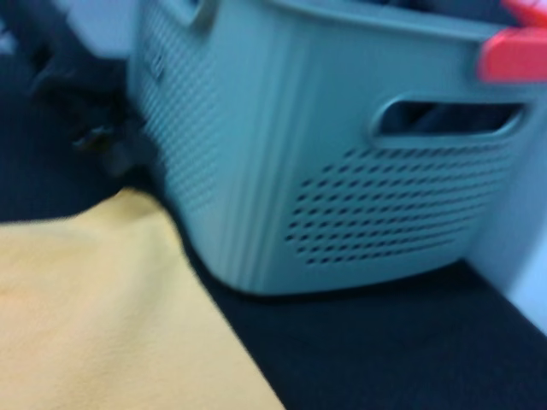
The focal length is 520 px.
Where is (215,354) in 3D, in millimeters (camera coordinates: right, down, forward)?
(-38, 88, 308)

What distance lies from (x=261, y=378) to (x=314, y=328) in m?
0.063

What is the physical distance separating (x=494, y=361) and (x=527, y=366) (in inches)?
1.02

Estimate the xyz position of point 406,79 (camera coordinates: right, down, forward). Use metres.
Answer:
(0.068, -0.068, 0.279)

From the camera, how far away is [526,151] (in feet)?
1.267

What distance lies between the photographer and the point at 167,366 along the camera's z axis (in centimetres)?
29.3

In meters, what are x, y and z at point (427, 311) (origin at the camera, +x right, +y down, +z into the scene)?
(0.112, 0.080, 0.394)

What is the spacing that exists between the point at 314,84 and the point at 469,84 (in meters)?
0.096

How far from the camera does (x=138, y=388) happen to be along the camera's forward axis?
27.8 cm

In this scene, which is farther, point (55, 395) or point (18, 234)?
point (18, 234)

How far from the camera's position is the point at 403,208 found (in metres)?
0.350

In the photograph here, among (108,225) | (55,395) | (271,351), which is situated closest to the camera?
(55,395)

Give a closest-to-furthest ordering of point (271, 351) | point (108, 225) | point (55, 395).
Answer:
point (55, 395) → point (271, 351) → point (108, 225)

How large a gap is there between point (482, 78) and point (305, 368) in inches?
7.87

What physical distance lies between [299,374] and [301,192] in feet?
0.364

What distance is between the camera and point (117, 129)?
432mm

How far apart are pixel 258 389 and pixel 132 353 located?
2.93 inches

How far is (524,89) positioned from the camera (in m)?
0.327

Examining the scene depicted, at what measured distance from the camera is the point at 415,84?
0.928 feet

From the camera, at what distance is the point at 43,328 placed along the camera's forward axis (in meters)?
0.300

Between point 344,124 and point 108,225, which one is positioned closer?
point 344,124

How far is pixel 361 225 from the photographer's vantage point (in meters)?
0.344
